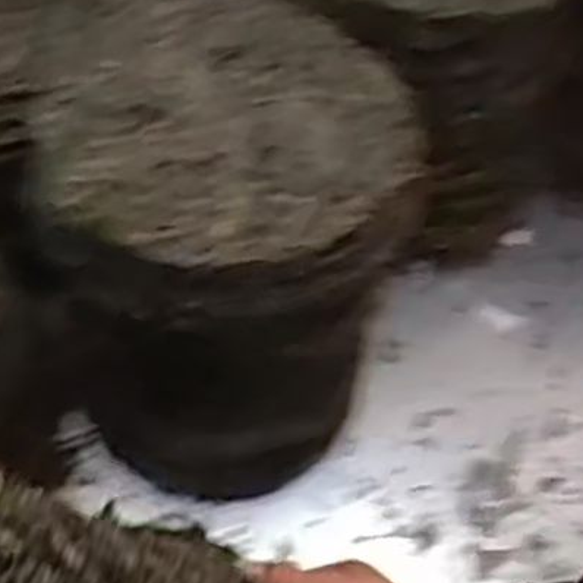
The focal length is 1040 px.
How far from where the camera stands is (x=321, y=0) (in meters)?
0.633

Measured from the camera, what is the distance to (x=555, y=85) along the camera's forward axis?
74.0 cm

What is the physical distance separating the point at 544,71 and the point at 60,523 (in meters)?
0.487

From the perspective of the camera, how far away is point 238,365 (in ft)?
1.994

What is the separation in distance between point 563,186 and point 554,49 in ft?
0.533

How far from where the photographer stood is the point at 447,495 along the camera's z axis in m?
0.764

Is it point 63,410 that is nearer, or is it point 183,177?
point 183,177

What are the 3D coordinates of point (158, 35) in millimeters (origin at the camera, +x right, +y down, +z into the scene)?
(-79, -153, 611)

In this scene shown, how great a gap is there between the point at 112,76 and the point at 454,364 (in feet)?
1.197

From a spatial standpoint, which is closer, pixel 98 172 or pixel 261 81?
pixel 98 172

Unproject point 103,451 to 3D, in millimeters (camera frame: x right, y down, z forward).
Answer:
(-139, 118, 764)

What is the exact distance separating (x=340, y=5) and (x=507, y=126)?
17.6 cm

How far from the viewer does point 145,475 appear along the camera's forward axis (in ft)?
2.512

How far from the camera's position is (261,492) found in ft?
2.468

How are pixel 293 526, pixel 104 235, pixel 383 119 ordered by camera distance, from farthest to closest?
pixel 293 526, pixel 383 119, pixel 104 235

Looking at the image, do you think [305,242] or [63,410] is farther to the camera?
[63,410]

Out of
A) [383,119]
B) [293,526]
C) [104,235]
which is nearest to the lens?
[104,235]

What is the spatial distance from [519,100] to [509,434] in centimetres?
24.6

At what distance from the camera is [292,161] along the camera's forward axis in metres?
0.566

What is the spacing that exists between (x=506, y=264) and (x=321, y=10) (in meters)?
0.316

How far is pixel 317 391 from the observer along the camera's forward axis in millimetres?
674

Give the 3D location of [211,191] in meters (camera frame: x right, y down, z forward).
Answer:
(-0.042, -0.053, 0.547)

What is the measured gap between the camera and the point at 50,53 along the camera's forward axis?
633 millimetres
